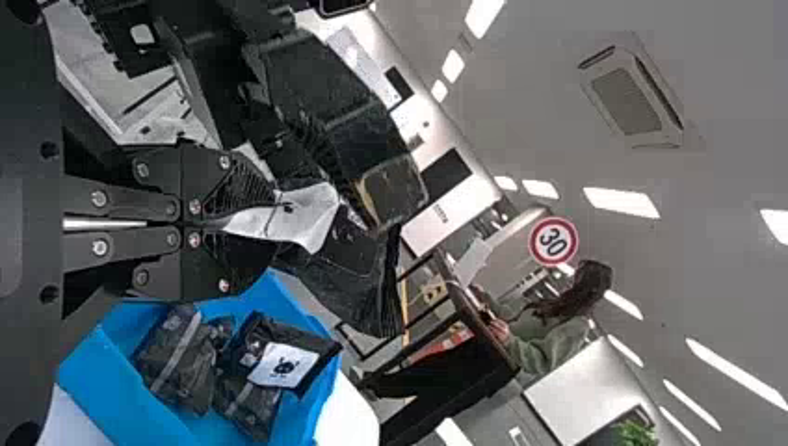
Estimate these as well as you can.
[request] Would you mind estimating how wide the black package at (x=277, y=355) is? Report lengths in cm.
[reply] About 7.2 cm.
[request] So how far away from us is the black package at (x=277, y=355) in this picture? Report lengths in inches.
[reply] About 17.6 in.
